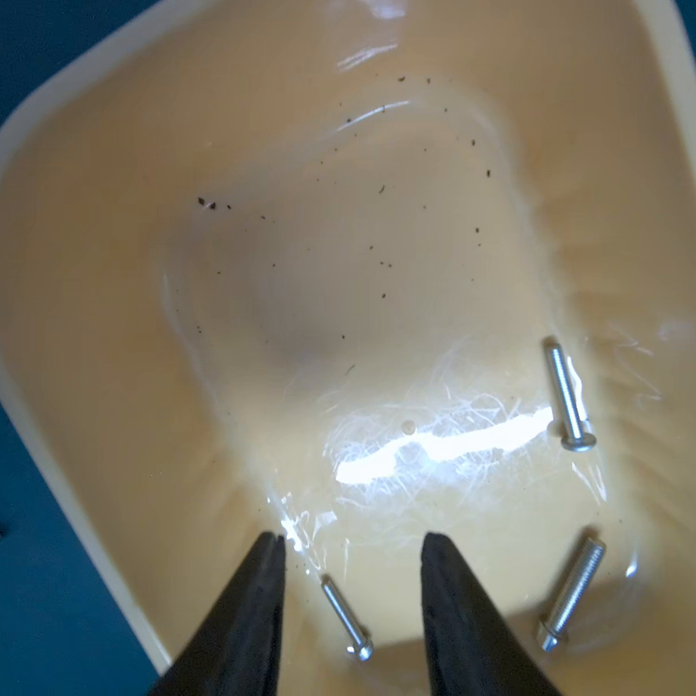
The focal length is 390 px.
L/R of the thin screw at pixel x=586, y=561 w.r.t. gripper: right
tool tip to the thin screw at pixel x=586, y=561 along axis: 1.5 in
